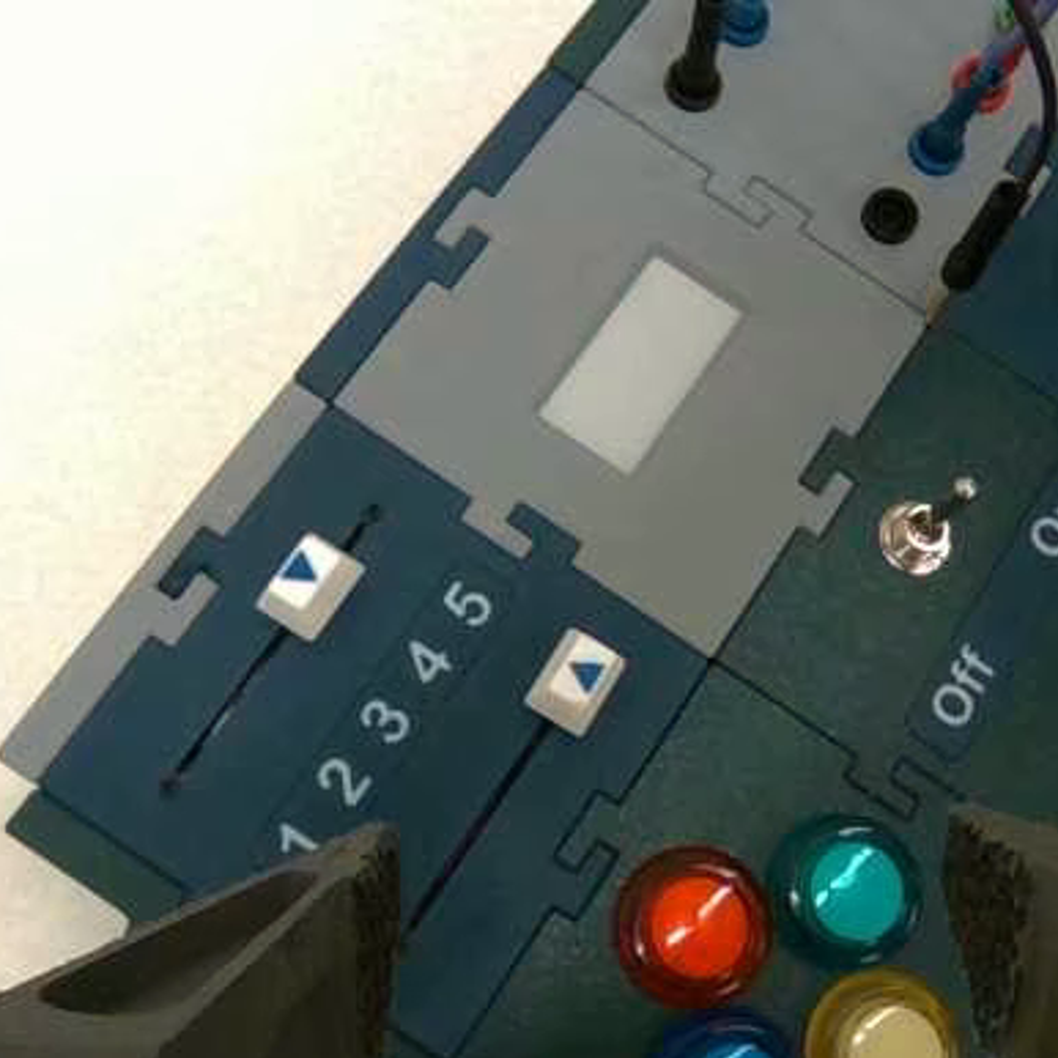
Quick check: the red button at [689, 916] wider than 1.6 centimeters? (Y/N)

Y

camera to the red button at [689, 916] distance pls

That's 9.3 inches.

